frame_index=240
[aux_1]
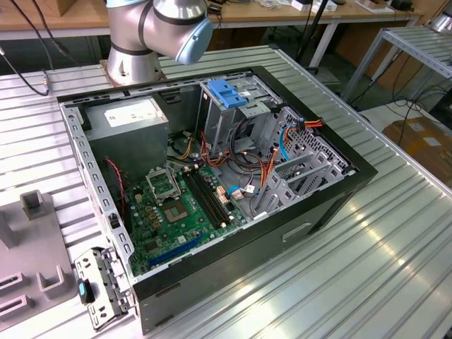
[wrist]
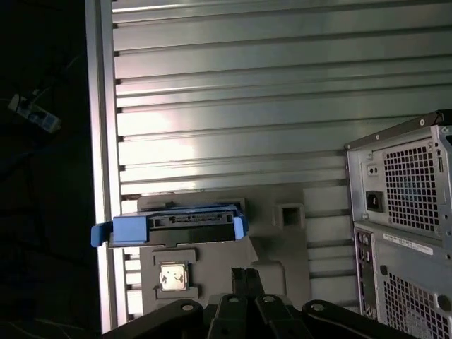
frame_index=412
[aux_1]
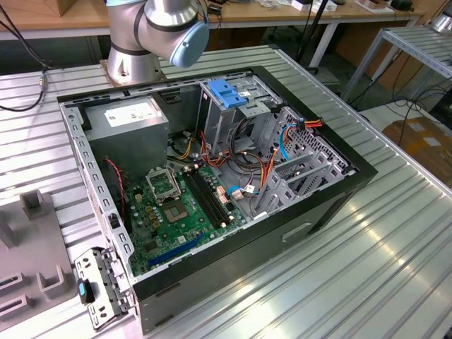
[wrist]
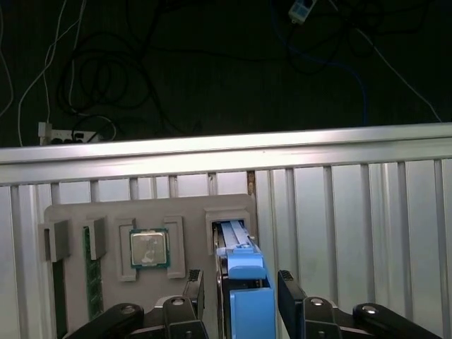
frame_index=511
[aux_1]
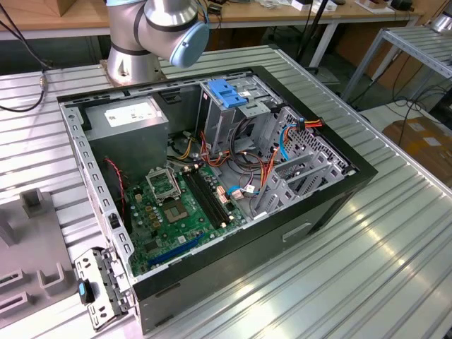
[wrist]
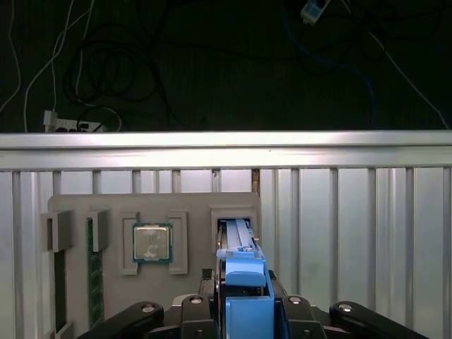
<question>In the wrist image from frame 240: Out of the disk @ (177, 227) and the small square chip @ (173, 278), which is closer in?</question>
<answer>The disk is closest.</answer>
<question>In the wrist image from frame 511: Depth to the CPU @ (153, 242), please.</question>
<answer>Around 10.2 inches.</answer>
